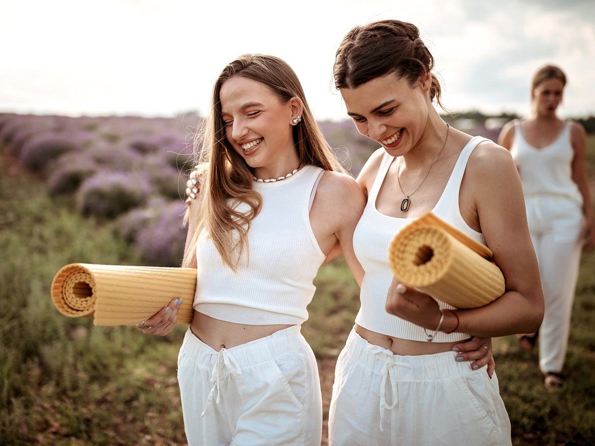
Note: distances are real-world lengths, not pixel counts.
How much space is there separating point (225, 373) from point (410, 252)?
1055 millimetres

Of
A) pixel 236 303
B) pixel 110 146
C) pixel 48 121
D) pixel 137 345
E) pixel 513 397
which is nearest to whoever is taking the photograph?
pixel 236 303

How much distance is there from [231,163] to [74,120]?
47.5 ft

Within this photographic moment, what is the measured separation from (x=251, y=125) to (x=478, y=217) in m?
1.03

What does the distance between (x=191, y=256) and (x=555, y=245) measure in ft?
9.86

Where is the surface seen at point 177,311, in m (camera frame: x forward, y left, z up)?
(1.92, 0.51, -0.37)

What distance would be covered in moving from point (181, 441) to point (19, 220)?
18.5 ft

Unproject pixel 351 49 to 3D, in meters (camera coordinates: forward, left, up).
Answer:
(1.78, -0.21, 0.68)

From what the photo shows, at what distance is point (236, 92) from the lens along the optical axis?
206 cm

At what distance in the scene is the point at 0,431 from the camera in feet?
9.66

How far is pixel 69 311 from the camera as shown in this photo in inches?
60.2

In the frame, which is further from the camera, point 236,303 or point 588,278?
point 588,278

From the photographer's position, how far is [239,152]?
7.03ft

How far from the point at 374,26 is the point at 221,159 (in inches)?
36.4

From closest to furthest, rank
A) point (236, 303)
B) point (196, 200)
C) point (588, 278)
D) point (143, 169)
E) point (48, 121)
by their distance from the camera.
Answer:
point (236, 303)
point (196, 200)
point (588, 278)
point (143, 169)
point (48, 121)

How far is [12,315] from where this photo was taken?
4316 mm

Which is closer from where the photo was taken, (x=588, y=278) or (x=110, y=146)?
(x=588, y=278)

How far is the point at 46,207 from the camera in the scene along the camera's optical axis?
7.92 metres

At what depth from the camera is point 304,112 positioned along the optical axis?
231 cm

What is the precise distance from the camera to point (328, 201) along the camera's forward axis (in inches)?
80.9

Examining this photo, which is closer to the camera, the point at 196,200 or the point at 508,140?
the point at 196,200

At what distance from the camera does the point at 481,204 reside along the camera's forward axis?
5.22ft

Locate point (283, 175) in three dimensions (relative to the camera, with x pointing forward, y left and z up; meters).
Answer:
(2.20, 0.07, 0.23)
